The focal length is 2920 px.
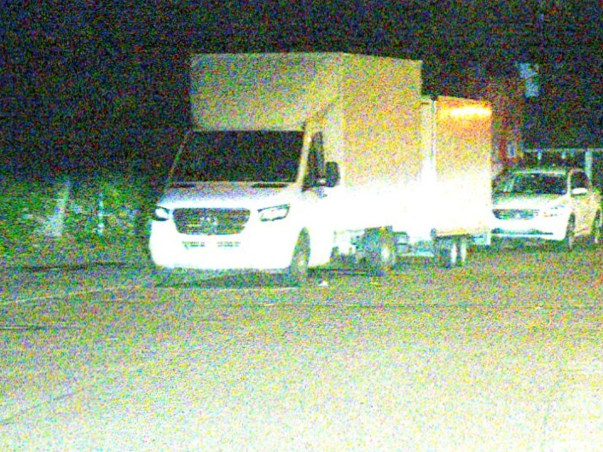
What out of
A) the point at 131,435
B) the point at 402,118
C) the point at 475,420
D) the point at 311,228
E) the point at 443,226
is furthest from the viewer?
the point at 443,226

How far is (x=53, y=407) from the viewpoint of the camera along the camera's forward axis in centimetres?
1968

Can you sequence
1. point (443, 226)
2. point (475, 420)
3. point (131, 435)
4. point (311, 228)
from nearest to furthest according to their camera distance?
1. point (131, 435)
2. point (475, 420)
3. point (311, 228)
4. point (443, 226)

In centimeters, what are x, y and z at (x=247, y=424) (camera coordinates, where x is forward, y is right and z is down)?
(1855, -34, 125)

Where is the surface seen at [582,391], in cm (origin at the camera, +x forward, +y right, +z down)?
(2174, 210, 123)

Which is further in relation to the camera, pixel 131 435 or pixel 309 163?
pixel 309 163

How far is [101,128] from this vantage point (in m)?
45.4

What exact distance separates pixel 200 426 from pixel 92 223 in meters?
29.1

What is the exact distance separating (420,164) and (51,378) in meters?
20.4

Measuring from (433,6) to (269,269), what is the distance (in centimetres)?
1883

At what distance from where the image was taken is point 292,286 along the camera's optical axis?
125ft

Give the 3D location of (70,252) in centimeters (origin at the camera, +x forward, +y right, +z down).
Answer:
(4680, -368, 41)

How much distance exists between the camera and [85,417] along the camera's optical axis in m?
19.0

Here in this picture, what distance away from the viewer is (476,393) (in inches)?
839

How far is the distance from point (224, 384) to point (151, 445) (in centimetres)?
501

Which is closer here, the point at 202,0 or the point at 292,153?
the point at 292,153

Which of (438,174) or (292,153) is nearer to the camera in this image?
(292,153)

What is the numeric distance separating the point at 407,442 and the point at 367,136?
22735mm

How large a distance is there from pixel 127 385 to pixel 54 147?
77.9 feet

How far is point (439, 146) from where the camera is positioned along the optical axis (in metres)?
43.8

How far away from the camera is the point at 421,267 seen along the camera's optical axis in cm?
4317

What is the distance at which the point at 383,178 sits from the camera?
4086 cm

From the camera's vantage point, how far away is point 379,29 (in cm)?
5916
